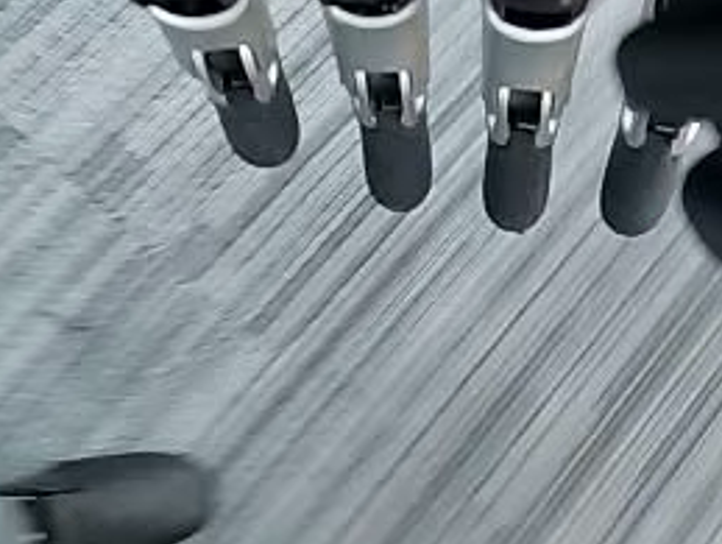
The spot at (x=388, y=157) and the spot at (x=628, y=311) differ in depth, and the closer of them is the spot at (x=388, y=157).
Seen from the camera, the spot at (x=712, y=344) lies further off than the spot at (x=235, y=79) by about 0.48 m.
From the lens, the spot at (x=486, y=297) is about 0.62 m away.
